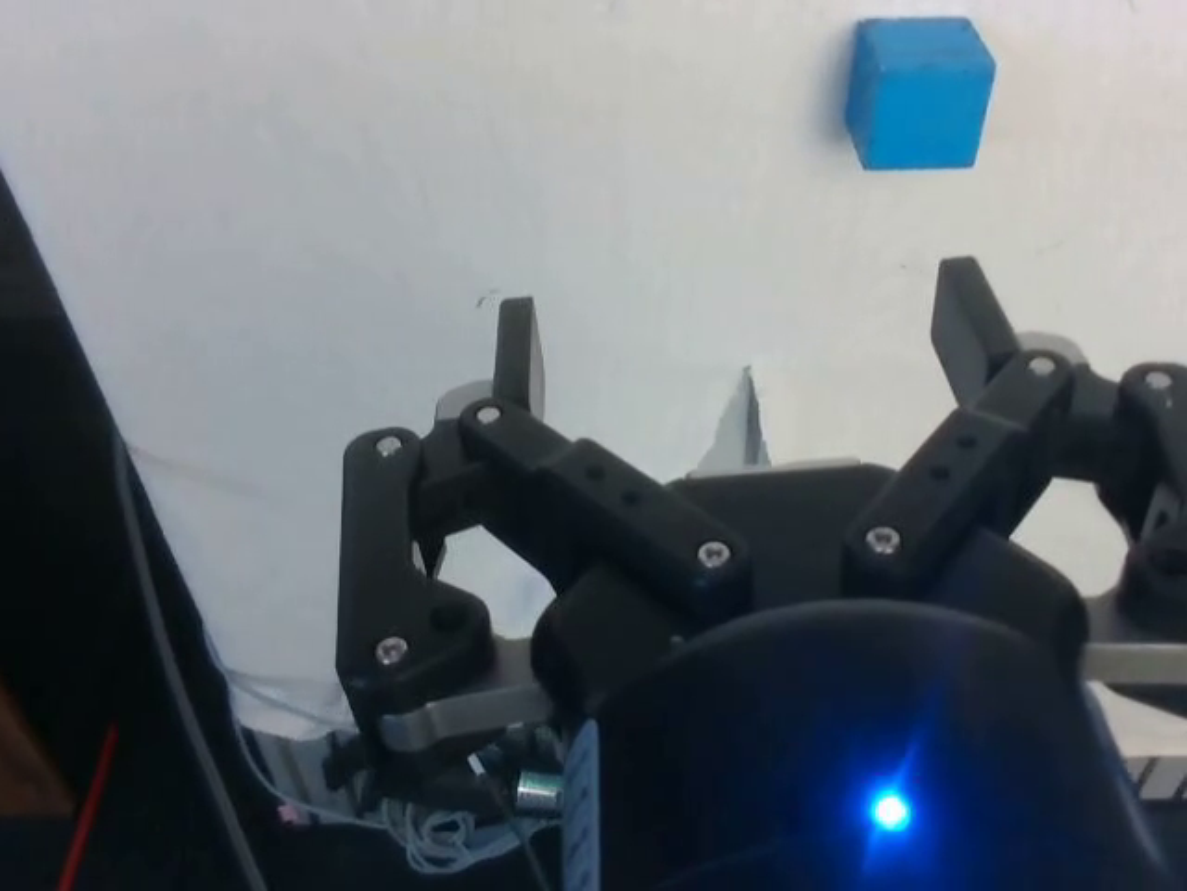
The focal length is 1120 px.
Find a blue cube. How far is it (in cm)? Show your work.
Location: (918, 93)
Endpoints: (844, 93), (991, 93)
Apparent size = 991 - 844 = 147 px
Actual size ~ 6.8 cm
Distance from the camera = focal length * actual size / apparent size = 1120 * 6.8 / 147 = 51.8 cm
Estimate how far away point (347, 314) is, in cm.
62.0
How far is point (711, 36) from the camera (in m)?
0.515
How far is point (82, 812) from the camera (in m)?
1.187
